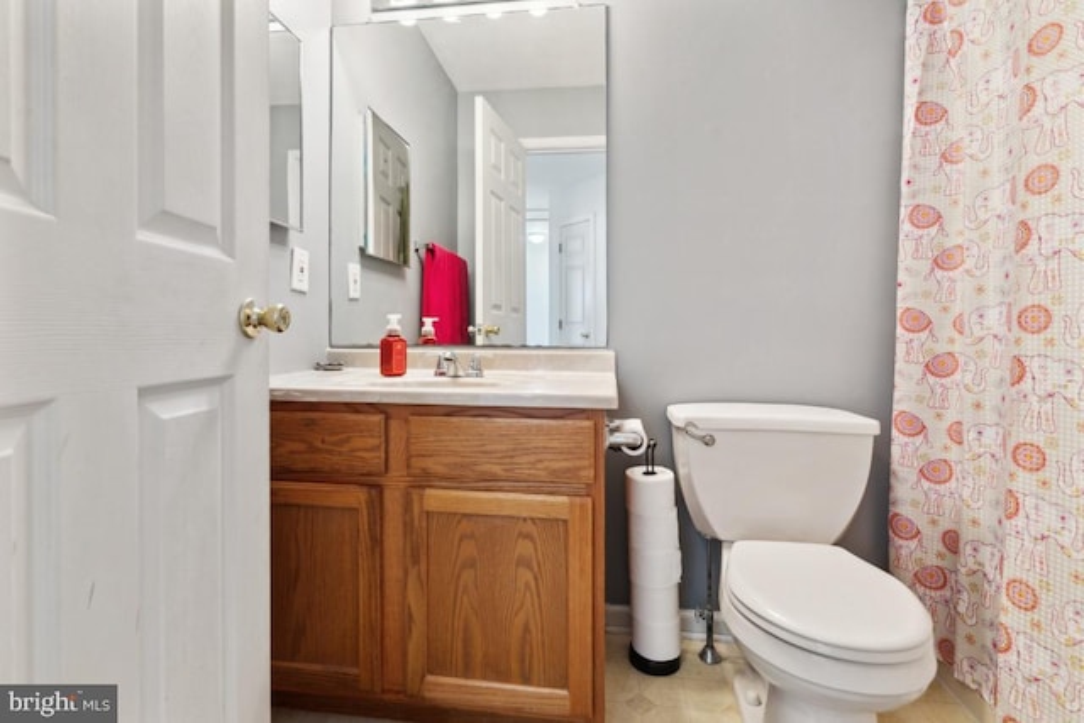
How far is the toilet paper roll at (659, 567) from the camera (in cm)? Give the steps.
Edges: (629, 567), (682, 567)
Real size ≈ 14.1 cm
Size in pixels = 682 - 629 = 53 px
Focal length ≈ 520 px
Distance from the camera = focal length · real size / size in pixels = 520 · 14.1 / 53 = 138.3 cm
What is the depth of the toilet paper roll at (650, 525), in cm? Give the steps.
Edges: (628, 527), (679, 527)
Real size ≈ 13.6 cm
Size in pixels = 679 - 628 = 51 px
Distance from the camera = focal length · real size / size in pixels = 520 · 13.6 / 51 = 138.7 cm
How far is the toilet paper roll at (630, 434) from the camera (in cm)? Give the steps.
Edges: (605, 437), (648, 437)
Real size ≈ 11.2 cm
Size in pixels = 648 - 605 = 43 px
Distance from the camera = focal length · real size / size in pixels = 520 · 11.2 / 43 = 135.4 cm
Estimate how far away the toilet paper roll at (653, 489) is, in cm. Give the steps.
Edges: (625, 489), (675, 489)
Real size ≈ 13.1 cm
Size in pixels = 675 - 625 = 50 px
Distance from the camera = focal length · real size / size in pixels = 520 · 13.1 / 50 = 136.2 cm
